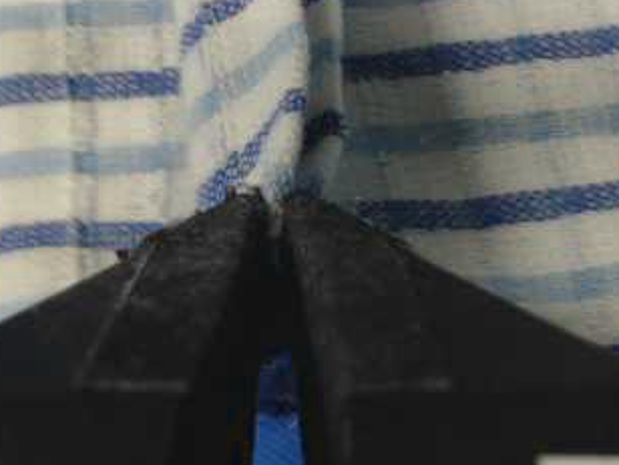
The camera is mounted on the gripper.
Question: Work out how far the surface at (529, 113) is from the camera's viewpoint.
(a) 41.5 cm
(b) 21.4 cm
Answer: (b) 21.4 cm

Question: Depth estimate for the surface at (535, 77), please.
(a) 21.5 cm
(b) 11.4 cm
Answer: (a) 21.5 cm

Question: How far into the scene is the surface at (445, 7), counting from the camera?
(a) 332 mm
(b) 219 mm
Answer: (b) 219 mm

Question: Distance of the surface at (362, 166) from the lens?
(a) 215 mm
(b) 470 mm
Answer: (a) 215 mm

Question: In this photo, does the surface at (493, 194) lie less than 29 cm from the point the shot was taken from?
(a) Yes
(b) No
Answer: (a) Yes

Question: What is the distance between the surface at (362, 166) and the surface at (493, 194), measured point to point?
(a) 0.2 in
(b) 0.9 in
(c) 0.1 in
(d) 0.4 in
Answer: (b) 0.9 in

